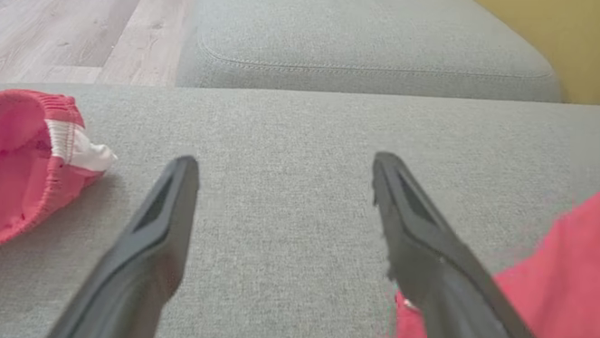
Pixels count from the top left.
(1) Could you figure out which of the point at [521, 158] and the point at [489, 14] is farther away?
A) the point at [489, 14]
B) the point at [521, 158]
Solution: A
(2) how far the point at [290, 334] from the point at [206, 250]
A) 6.7 centimeters
B) 0.7 centimeters
C) 1.4 centimeters
D) 3.1 centimeters
Solution: A
(3) Estimate how far from the lens the point at [206, 250] is.
A) 11.7 centimeters
B) 8.0 centimeters
C) 25.2 centimeters
D) 17.2 centimeters
Solution: C
(4) Is the separation between the point at [132, 173] and the camera under 60 centimeters?
A) No
B) Yes
Solution: B
(5) Could you tell me how far apart the point at [521, 158] and the point at [489, 14] really are?
A) 231.4 centimeters
B) 55.6 centimeters
C) 113.4 centimeters
D) 472.3 centimeters
Solution: B
(6) The point at [290, 334] is how far from the camera?
A) 33.6 centimeters
B) 21.8 centimeters
Solution: B
(7) closer one? the point at [138, 41] / the point at [19, 277]
A) the point at [19, 277]
B) the point at [138, 41]
Solution: A
